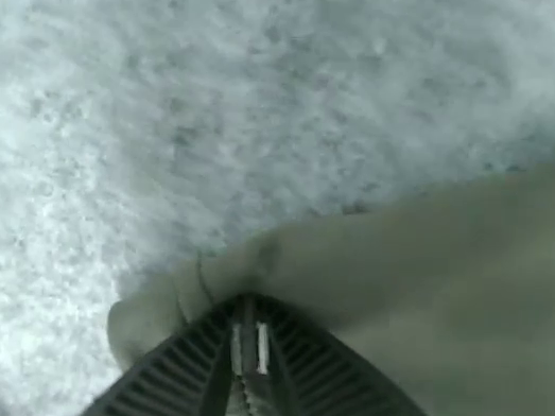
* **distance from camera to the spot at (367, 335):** 0.116 m
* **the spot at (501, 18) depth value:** 0.099 m
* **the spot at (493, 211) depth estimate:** 0.106 m
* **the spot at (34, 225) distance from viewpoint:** 0.113 m
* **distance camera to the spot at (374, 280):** 0.112 m
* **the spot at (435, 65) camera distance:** 0.102 m
